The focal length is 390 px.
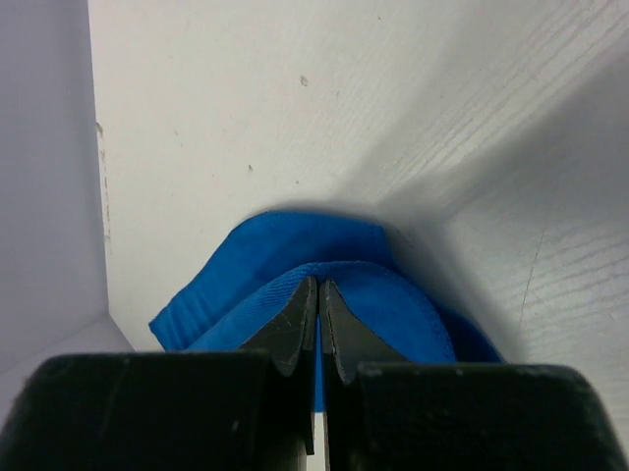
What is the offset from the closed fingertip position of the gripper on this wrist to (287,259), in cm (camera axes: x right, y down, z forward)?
(-2.1, -0.7, 9.6)

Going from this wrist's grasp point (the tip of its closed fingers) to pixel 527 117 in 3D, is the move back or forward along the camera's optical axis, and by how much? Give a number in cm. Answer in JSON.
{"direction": "back", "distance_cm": 3.0}

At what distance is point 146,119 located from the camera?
0.981 feet

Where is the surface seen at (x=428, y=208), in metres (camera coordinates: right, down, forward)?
(0.044, -0.014, 0.160)

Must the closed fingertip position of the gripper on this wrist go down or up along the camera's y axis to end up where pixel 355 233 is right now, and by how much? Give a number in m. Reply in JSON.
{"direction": "up", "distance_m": 0.022}

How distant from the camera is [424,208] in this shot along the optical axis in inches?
6.37

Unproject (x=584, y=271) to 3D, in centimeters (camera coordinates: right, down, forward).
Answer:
(8.8, 1.0, 12.9)

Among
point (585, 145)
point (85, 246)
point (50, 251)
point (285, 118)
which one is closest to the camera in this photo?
point (585, 145)

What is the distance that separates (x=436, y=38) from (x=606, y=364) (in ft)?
0.426

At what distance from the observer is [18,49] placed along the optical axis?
0.982 ft

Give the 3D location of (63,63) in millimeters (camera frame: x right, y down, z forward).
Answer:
(-225, -155, 331)

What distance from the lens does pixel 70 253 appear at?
58.6cm

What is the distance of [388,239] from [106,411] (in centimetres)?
16.1

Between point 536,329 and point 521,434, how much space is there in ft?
0.461

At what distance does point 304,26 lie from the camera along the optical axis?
6.34 inches

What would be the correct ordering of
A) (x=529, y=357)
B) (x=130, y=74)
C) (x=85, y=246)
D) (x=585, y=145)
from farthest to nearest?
(x=85, y=246) → (x=130, y=74) → (x=529, y=357) → (x=585, y=145)

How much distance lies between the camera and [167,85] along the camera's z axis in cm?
25.7

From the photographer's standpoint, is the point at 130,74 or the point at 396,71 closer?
the point at 396,71

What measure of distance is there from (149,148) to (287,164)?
6.79 inches

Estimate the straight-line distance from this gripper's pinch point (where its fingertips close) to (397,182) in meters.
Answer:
0.057

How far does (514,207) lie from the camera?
0.445 ft

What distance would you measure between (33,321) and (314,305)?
0.782 m

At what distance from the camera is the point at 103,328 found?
914mm

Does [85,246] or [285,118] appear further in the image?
[85,246]

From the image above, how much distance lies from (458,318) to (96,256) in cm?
64.7

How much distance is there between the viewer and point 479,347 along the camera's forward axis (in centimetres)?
16.9
